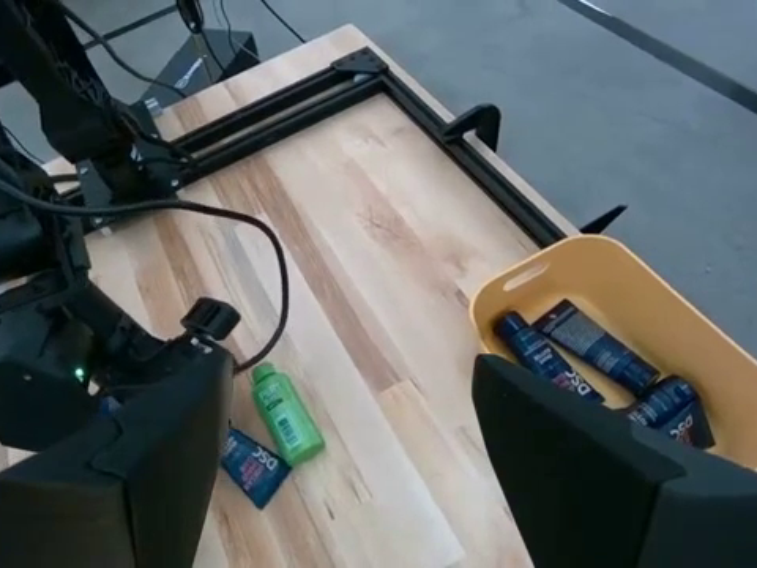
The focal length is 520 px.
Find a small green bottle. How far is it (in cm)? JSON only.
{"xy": [284, 415], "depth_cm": 45.9}
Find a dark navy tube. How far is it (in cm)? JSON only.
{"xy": [565, 324], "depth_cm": 46.5}
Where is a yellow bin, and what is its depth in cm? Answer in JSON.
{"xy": [585, 270], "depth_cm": 45.8}
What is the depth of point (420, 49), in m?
2.177
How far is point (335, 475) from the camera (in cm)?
44.9
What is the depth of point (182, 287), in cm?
59.5
